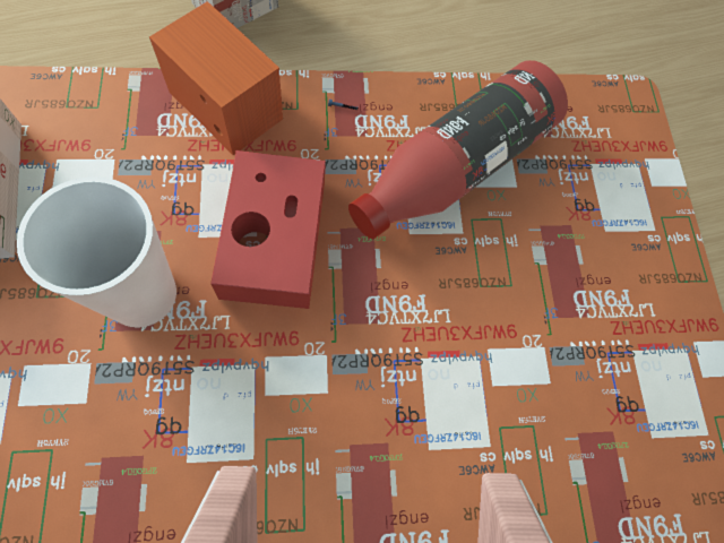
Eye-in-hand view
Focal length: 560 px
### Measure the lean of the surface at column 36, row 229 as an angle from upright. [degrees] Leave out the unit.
6

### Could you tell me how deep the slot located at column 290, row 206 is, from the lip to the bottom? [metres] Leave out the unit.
0.009

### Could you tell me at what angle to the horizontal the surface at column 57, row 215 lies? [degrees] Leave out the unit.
84

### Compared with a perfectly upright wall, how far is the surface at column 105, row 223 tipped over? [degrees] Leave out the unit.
6

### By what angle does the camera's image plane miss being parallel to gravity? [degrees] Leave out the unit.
69

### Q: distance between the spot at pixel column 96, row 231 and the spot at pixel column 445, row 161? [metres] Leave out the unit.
0.228

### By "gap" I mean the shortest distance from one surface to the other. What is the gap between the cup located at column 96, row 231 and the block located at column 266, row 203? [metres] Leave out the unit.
0.026

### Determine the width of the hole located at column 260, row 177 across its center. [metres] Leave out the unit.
0.008

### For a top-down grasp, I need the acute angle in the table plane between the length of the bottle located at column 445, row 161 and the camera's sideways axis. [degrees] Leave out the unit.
40

